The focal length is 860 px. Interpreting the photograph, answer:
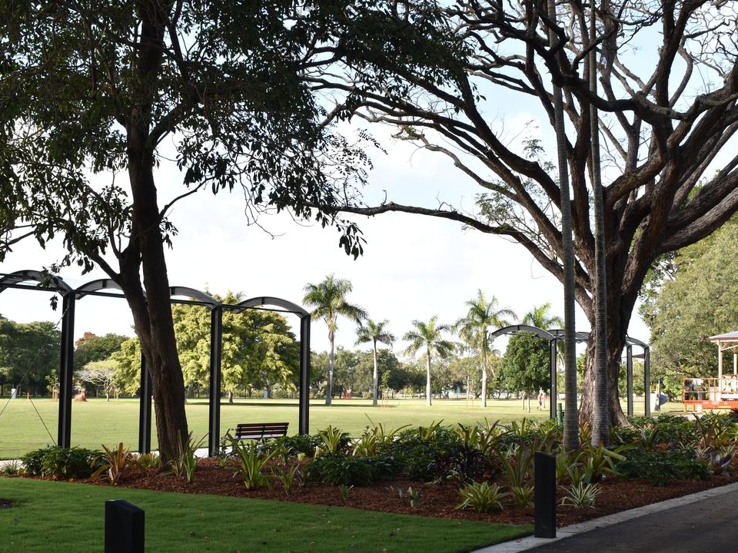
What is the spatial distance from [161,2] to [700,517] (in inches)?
340

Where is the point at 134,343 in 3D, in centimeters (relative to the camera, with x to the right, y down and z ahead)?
(-1694, 485, 6160)

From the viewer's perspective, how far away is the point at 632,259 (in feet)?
62.9

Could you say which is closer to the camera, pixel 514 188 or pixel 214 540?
pixel 214 540

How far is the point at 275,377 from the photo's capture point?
6009 centimetres

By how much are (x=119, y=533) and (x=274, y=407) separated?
51.2m

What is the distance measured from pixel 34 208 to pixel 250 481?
15.3 feet

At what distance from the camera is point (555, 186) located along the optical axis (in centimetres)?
1860

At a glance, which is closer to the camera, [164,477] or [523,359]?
[164,477]

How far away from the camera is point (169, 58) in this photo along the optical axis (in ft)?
36.3

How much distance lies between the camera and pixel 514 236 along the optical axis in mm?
21192

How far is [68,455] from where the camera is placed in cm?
1194

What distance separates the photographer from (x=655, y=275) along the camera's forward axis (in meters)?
40.9

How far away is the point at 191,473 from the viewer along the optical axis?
11378 millimetres

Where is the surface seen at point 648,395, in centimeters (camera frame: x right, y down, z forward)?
(944, 401, 2894)

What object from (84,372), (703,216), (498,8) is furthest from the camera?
(84,372)

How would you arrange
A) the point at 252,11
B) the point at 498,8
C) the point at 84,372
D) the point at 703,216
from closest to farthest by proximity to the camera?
the point at 252,11, the point at 498,8, the point at 703,216, the point at 84,372

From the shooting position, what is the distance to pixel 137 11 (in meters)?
10.6

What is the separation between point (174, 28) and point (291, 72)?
6.15ft

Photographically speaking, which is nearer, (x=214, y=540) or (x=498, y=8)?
(x=214, y=540)

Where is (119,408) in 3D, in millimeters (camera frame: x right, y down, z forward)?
(-12859, 6836, 44025)

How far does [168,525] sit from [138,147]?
6.05 meters

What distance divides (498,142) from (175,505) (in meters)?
11.0
